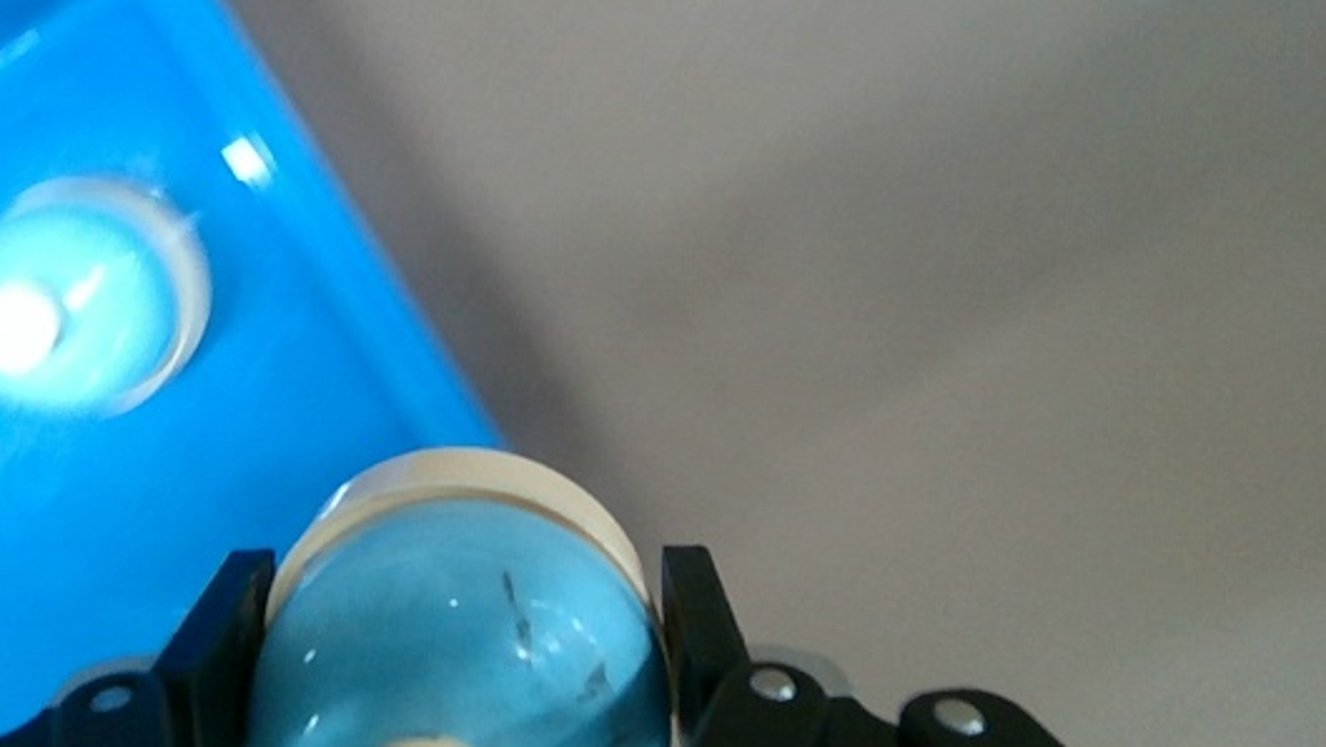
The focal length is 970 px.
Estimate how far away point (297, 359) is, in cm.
27.6
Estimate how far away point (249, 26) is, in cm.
26.1
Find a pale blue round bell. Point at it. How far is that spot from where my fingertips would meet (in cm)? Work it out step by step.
Where the fingertips would meet: pixel (465, 587), depth ~ 16.4 cm
Pale blue round bell: pixel (464, 645), depth ~ 12.0 cm
Ahead = object depth - fingertip depth = 12.0 - 16.4 = -4.4 cm
Right of the fingertips ~ 0.3 cm
Down from the fingertips ~ -0.9 cm
Straight-line distance = sqrt(ahead**2 + right**2 + down**2) = sqrt((-4.4)**2 + 0.3**2 + (-0.9)**2) = 4.5 cm
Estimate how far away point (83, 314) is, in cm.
23.6
